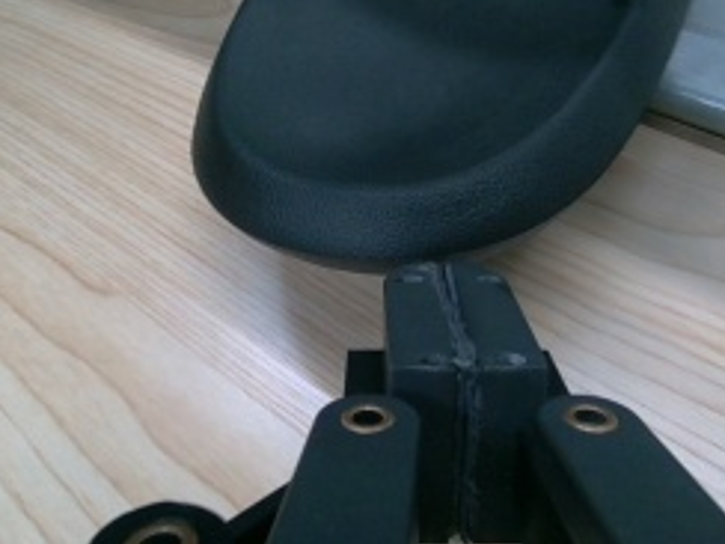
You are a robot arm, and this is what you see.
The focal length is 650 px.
- Give me the range from the camera to pixel (459, 1).
Options: 32.2cm | 14.8cm | 69.8cm | 151.4cm
- 14.8cm
- How far from the camera would you say pixel (298, 102) is?
Options: 12.6cm | 26.7cm
- 12.6cm
- What's the depth of pixel (239, 123) in this frame?
Options: 21.0cm | 11.8cm
- 11.8cm
- Depth of pixel (132, 489) from the viewer?
Options: 22.2cm | 8.1cm | 36.9cm | 13.4cm
- 13.4cm
